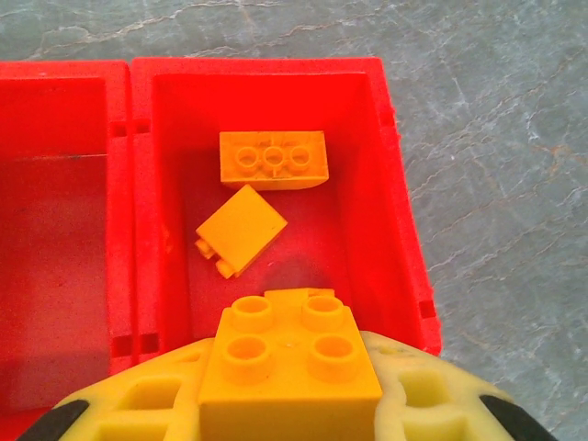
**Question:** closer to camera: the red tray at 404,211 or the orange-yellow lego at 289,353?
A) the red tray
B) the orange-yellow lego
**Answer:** B

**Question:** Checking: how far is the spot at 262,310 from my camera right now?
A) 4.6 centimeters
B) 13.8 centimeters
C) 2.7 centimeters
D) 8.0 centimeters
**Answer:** D

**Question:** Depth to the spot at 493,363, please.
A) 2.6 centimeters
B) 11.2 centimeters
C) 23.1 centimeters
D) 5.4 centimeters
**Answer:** C

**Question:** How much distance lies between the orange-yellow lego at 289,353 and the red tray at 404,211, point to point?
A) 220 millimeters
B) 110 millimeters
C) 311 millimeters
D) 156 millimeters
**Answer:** B

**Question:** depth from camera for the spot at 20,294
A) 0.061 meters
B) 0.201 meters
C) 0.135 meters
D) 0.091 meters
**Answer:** B

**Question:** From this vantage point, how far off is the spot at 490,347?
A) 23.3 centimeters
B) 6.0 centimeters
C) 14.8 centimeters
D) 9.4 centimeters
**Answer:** A

